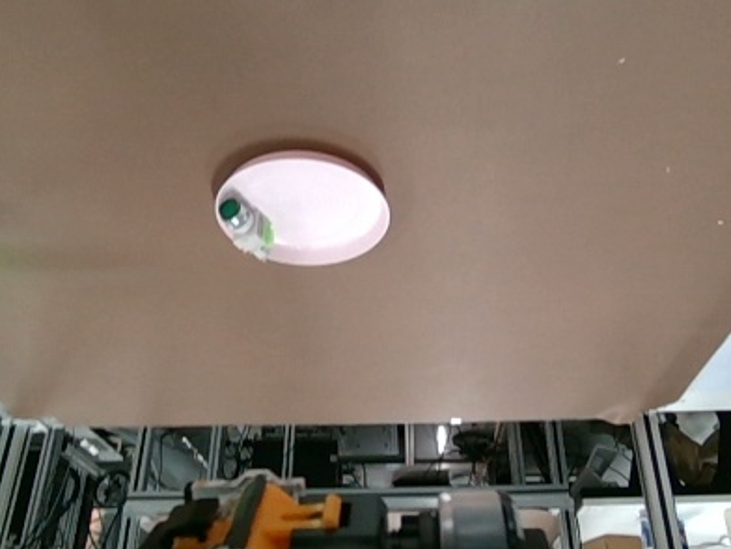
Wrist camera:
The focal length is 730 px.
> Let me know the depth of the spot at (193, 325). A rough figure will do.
1012 mm
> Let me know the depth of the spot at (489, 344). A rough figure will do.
1062 mm
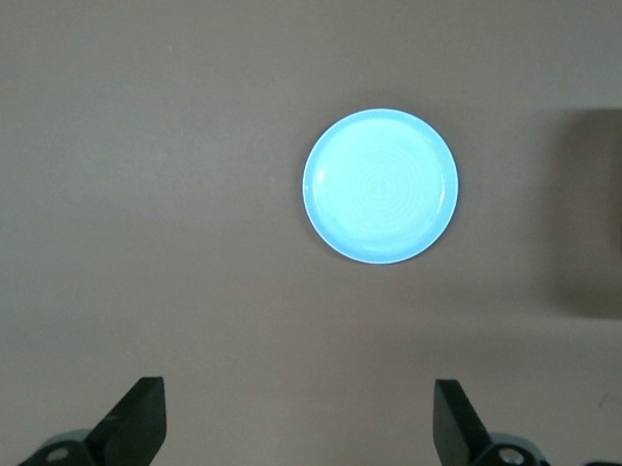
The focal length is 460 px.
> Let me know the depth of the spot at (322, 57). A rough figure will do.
562 mm
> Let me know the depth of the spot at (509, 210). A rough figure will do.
552 mm
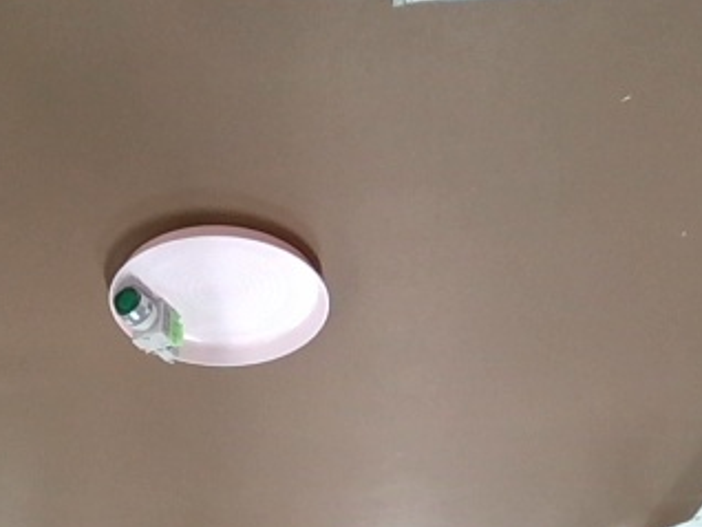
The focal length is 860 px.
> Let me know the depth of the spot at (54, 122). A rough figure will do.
568 mm
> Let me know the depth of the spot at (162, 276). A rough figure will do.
693 mm
